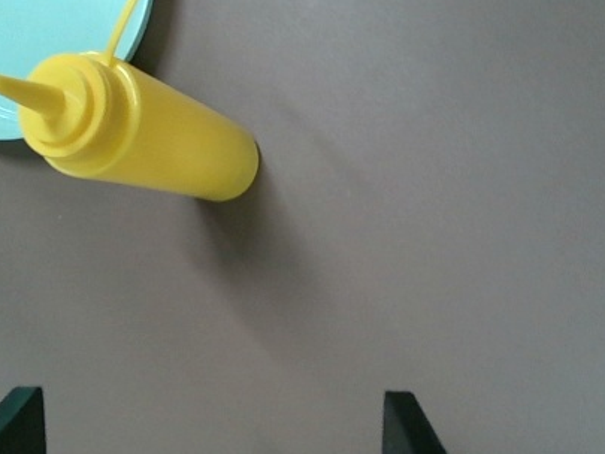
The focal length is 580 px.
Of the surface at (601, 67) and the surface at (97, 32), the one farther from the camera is the surface at (97, 32).
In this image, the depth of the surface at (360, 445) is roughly 12.3 inches.
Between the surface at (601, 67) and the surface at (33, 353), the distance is 14.4 inches.
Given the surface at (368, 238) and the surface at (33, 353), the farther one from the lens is the surface at (33, 353).
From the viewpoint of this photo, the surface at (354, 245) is 12.5 inches away.
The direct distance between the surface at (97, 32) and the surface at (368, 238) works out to 8.5 inches.
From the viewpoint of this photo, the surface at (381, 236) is 12.4 inches away.
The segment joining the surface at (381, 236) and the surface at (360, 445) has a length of 4.3 inches.
